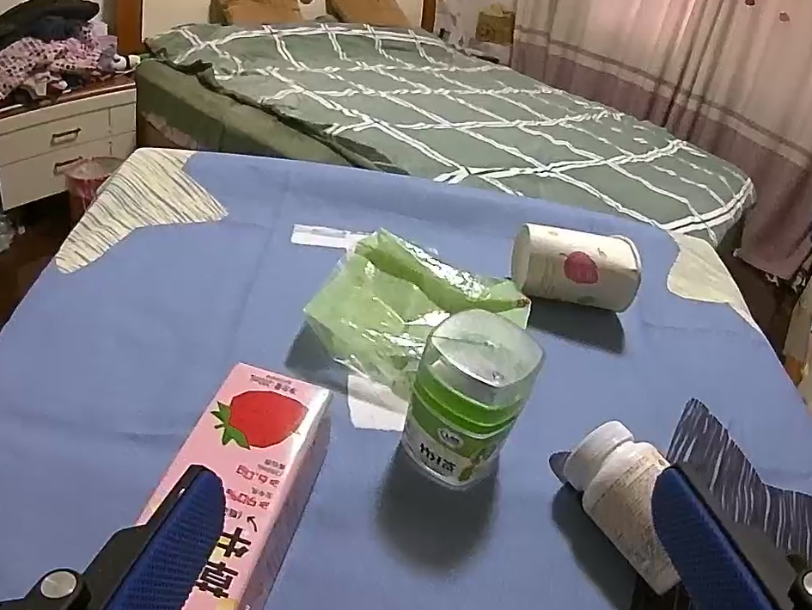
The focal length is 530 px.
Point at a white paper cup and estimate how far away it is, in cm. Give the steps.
Position in the image: (558, 263)
Endpoints: (571, 301), (581, 232)
Size in pixels = sqrt((581 - 571)^2 + (301 - 232)^2) = 70 px
Real size ≈ 5.3 cm
Depth = focal length * real size / size in pixels = 530 * 5.3 / 70 = 40.1 cm
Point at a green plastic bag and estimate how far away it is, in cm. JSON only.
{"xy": [376, 310], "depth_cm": 34.6}
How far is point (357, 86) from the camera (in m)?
1.650
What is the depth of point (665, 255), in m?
0.504
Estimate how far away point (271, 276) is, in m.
0.364
